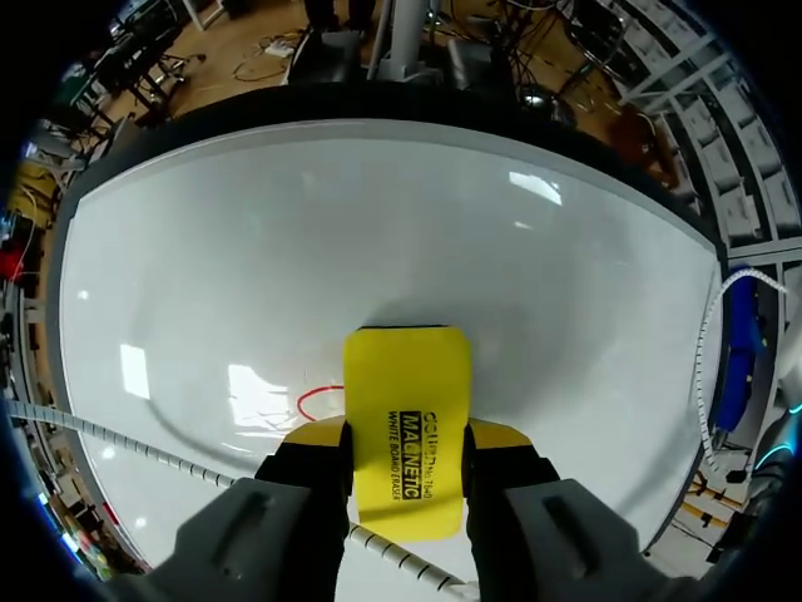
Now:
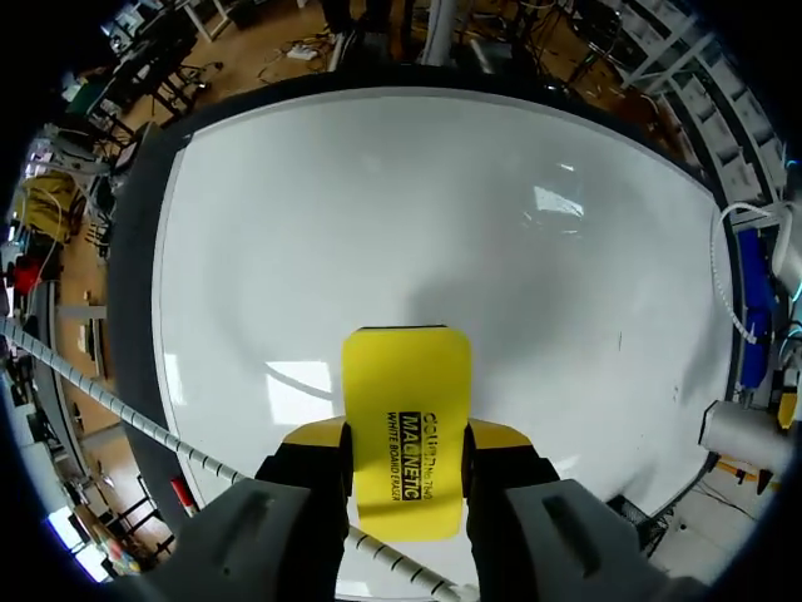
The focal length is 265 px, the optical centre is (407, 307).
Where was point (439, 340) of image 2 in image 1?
moved
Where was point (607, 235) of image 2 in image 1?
[485, 384]
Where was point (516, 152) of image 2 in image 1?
[315, 240]
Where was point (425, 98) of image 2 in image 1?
[217, 159]
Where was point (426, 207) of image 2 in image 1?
[185, 346]
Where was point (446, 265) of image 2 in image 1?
[207, 420]
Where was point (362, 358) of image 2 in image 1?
moved
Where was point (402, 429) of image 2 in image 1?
moved
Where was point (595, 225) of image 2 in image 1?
hidden
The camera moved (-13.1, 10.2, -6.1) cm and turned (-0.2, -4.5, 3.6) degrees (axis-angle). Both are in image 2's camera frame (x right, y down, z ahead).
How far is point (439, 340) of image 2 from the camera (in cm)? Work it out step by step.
Same point in image 1: it moved, so can't triangulate
Depth by eye ~ 9.3 cm
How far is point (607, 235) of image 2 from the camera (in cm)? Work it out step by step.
Same point in image 1: (485, 384)
Lens distortion: too large to triangulate
Depth by eye ~ 18.5 cm
